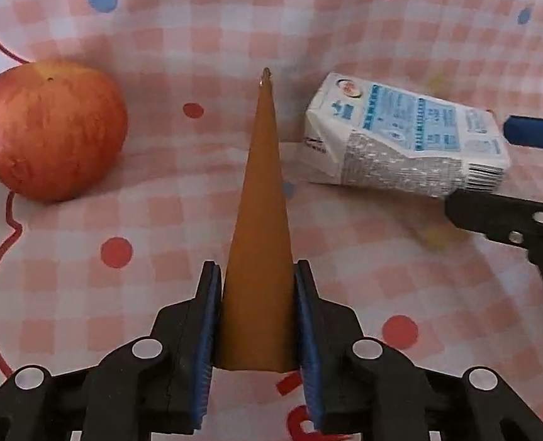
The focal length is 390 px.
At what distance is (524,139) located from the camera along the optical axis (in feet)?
0.657

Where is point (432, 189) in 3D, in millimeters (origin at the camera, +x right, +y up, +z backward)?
(76, 13, -172)

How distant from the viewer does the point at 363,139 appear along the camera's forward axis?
6.92 inches

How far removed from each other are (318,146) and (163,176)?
81 mm

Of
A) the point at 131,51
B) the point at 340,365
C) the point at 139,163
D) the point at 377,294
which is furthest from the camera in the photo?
the point at 139,163

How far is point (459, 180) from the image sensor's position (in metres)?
0.165

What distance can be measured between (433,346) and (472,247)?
0.238 feet

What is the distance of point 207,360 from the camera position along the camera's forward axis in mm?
83

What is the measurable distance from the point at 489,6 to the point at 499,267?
17.4cm

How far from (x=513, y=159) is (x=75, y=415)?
29.6 cm

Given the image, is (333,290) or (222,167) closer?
(333,290)

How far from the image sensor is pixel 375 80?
23.7cm

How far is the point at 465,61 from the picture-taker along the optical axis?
0.245 meters

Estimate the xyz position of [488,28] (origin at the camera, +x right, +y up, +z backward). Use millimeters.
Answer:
(160, 132, -223)

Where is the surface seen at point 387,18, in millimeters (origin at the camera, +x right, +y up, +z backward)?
(70, 116, -197)

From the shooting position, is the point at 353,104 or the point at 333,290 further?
the point at 353,104

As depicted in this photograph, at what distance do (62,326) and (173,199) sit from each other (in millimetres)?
81

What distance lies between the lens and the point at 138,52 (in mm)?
182

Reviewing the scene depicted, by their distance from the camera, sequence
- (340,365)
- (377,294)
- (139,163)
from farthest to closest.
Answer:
1. (139,163)
2. (377,294)
3. (340,365)

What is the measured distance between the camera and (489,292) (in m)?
0.173

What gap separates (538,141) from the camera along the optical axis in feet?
0.630

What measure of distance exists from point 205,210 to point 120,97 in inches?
3.06
